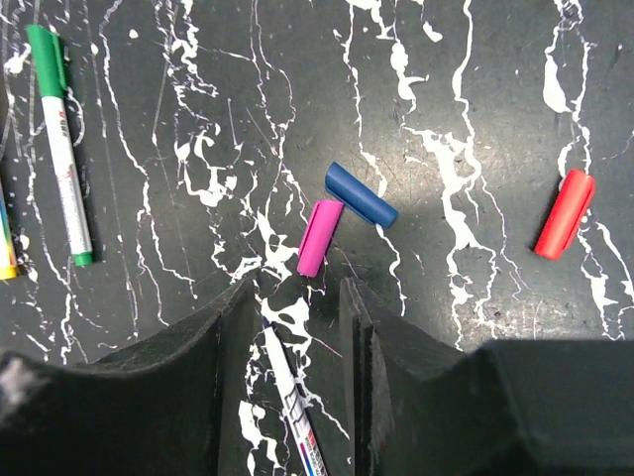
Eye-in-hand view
Query: From the camera's view, compared with the magenta cap located at column 327, row 212, is the red cap located at column 571, row 205 right or left?
Result: right
Query: Quick check: is the red cap located at column 571, row 205 more than 1 inch wide?
Result: Nope.
Query: Is the blue cap located at column 360, row 198 too wide to fit between gripper fingers that open to 1 inch?
Result: Nope.
Query: which way does the blue cap located at column 360, row 198 need to move to get to the red cap located at column 571, row 205? left or right?
Result: right
